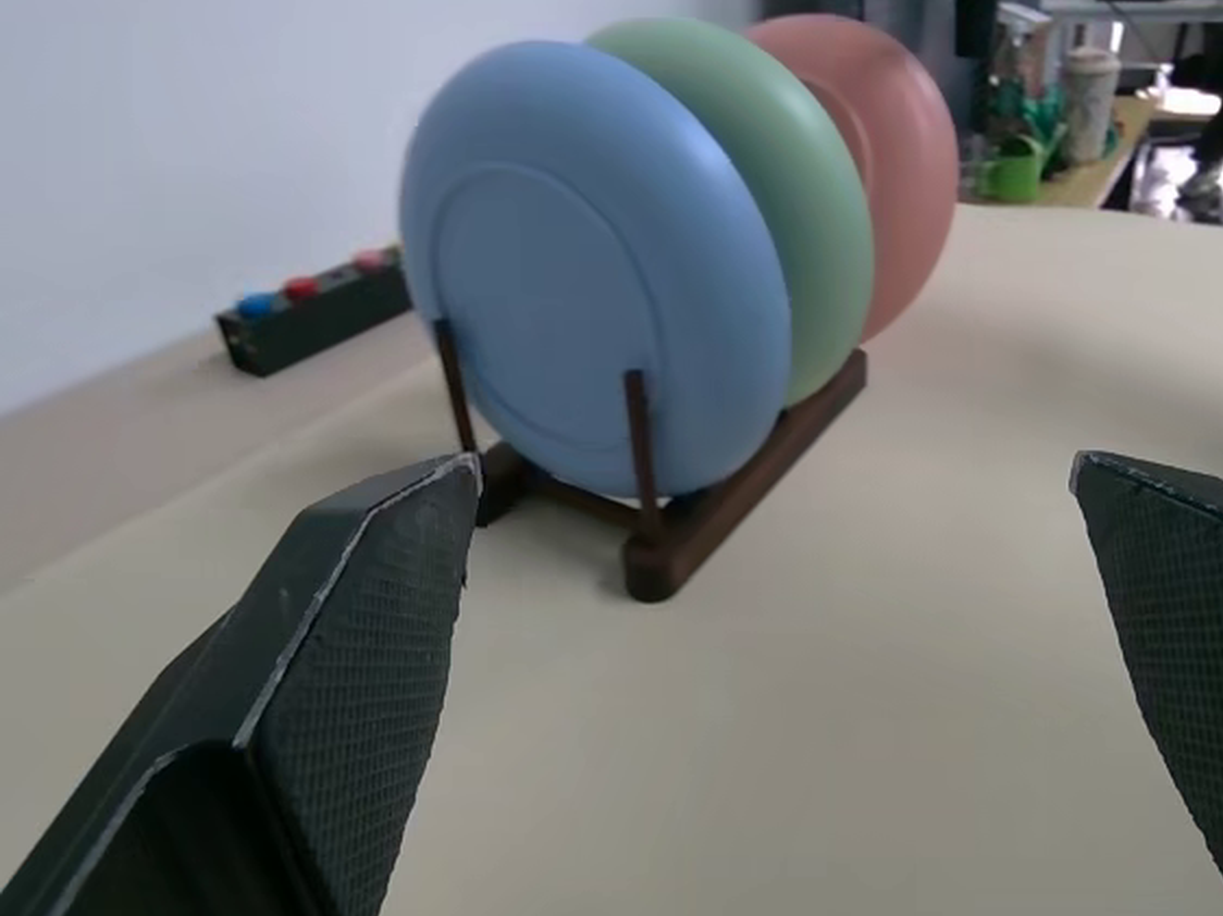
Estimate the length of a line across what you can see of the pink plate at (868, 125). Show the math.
Real size ~ 14.7 cm
Edge pixels: (827, 15), (926, 280)
Size in the image = sqrt((926 - 827)**2 + (280 - 15)**2) = 283 px
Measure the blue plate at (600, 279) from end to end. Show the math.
Real size ~ 17.4 cm
Edge pixels: (474, 64), (717, 479)
Size in the image = sqrt((717 - 474)**2 + (479 - 64)**2) = 481 px
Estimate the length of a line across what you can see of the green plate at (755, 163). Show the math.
Real size ~ 15.3 cm
Edge pixels: (676, 20), (856, 345)
Size in the image = sqrt((856 - 676)**2 + (345 - 20)**2) = 372 px
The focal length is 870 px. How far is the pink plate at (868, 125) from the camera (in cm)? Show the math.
Depth = focal length * real size / size in the image = 870 * 14.7 / 283 = 45.2 cm
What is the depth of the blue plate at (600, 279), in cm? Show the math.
Depth = focal length * real size / size in the image = 870 * 17.4 / 481 = 31.5 cm
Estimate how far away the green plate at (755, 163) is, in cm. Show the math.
Depth = focal length * real size / size in the image = 870 * 15.3 / 372 = 35.8 cm
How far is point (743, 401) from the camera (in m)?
0.308
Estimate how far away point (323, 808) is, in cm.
6.3
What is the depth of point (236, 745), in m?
0.055
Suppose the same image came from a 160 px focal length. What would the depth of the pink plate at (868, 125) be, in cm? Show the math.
Depth = focal length * real size / size in the image = 160 * 14.7 / 283 = 8.3 cm
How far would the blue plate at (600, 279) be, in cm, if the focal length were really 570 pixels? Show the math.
Depth = focal length * real size / size in the image = 570 * 17.4 / 481 = 20.6 cm
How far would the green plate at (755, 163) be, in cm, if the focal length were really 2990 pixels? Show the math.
Depth = focal length * real size / size in the image = 2990 * 15.3 / 372 = 123.0 cm
